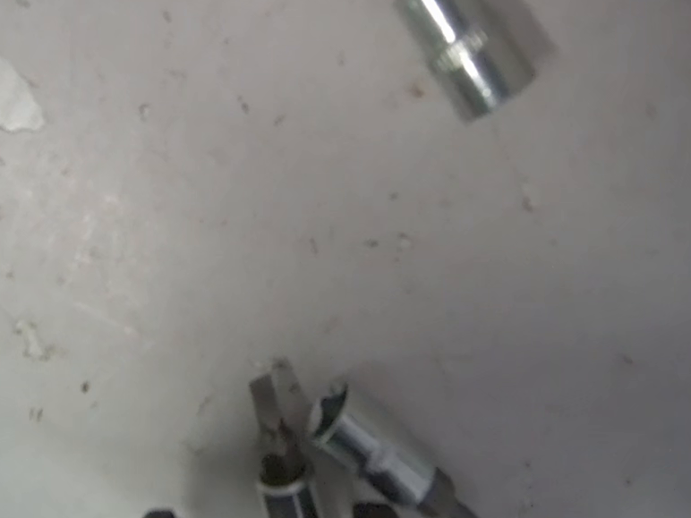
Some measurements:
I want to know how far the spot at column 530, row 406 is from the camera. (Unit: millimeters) I'd estimate 103mm.
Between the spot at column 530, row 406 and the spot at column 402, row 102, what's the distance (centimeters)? I'd say 5.0cm.
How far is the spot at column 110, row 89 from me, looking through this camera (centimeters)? Maybe 8.3cm.
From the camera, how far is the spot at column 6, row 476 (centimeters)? It's 10.4cm away.
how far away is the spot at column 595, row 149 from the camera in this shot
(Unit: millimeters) The depth is 90mm.
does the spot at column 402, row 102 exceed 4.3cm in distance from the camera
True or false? true
